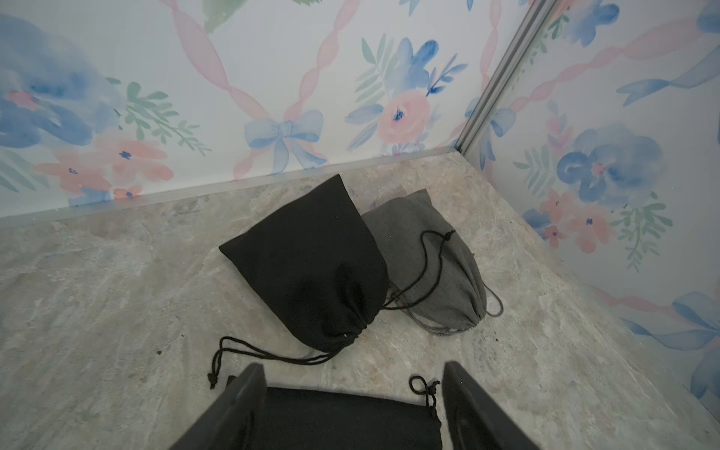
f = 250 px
**For the point at (462, 419) and the point at (348, 166), whose distance to the camera is larger?**
the point at (348, 166)

**For the point at (545, 133) and the point at (341, 63), whose distance to the camera is larger?**
the point at (545, 133)

**For the point at (242, 142) and the point at (429, 130), whose distance to the camera is larger?**
the point at (429, 130)

**Work out how far the point at (155, 137) is from the camera's viewpoint.**
roughly 0.370 m

